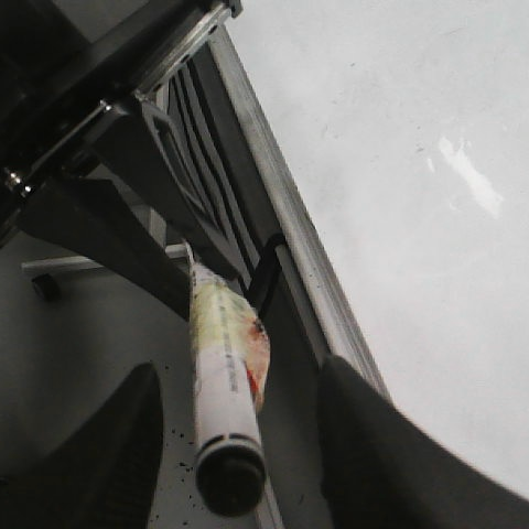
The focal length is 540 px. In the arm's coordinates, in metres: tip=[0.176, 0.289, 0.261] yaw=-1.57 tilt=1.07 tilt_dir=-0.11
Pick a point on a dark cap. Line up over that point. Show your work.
Dark cap: pixel (229, 477)
Where the gripper would land: (245, 399)
Gap right in the picture: about -0.005 m
Gap up in the picture: about -0.019 m
Picture right, in the arm's axes = (cos(yaw), sin(yaw)) = (cos(-1.57), sin(-1.57)) = (0.001, -1.000)
Picture up, in the arm's axes = (-sin(yaw), cos(yaw)) = (1.000, 0.001)
Move = gap right * picture right + gap up * picture up = -0.005 * (0.001, -1.000) + (-0.019) * (1.000, 0.001) = (-0.019, 0.005) m
New position = tip + move = (0.176, 0.289) + (-0.019, 0.005) = (0.157, 0.294) m
Length of the move = sqrt((-0.019)^2 + 0.005^2) = 0.01965 m
Already lined up (within 0.02 m)? 0.01965 < 0.02, so yes
